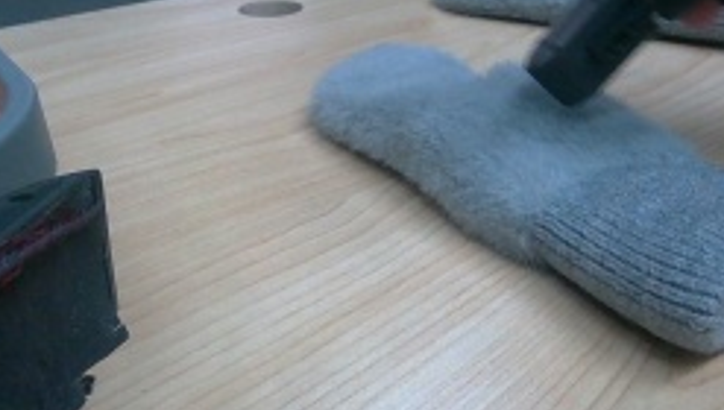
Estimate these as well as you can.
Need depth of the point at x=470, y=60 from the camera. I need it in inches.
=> 15.4
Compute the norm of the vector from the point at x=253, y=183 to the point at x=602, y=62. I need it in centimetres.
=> 14.3
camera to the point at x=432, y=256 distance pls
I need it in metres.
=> 0.222
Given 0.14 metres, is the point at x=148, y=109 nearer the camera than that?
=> no
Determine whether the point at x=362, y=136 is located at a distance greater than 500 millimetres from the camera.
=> no
